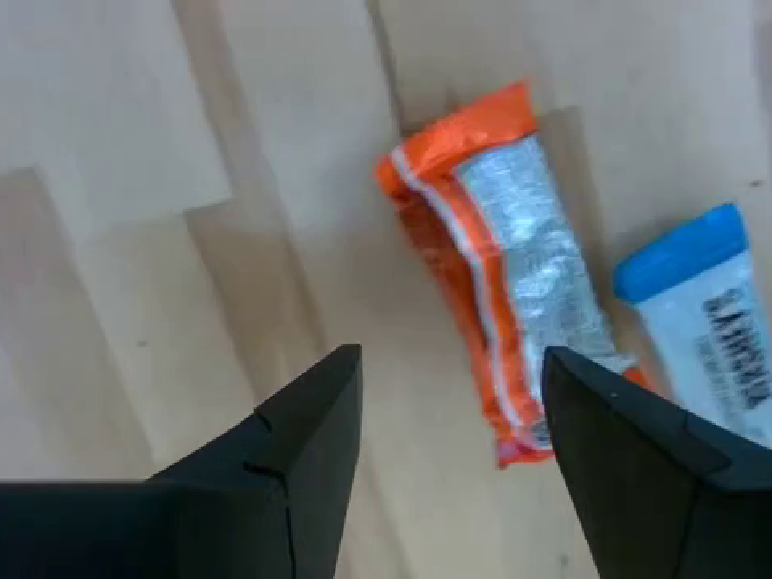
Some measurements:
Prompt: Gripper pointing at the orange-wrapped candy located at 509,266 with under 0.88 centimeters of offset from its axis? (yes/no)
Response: no

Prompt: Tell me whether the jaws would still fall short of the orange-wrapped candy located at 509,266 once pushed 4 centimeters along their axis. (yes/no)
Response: no

